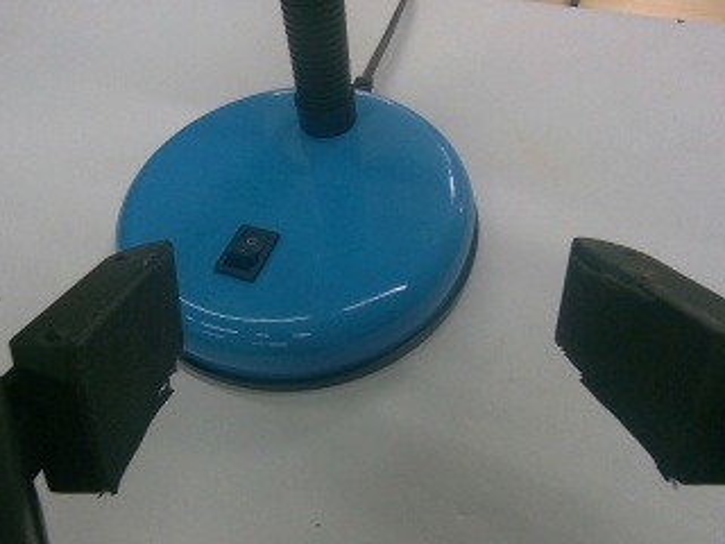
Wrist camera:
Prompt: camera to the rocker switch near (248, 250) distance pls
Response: 16.6cm

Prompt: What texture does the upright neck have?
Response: Ridged, with horizontal rings

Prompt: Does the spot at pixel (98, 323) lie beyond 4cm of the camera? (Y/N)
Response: Y

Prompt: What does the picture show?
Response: A round, glossy blue base with a black switch and a dark ridged neck, like a desk lamp's, sits on a pale surface between two dark gripper fingers.

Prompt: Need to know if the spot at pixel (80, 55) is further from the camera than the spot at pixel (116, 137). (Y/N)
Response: Y

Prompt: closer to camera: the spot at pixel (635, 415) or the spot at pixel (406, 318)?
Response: The spot at pixel (635, 415)

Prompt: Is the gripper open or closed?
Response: Open

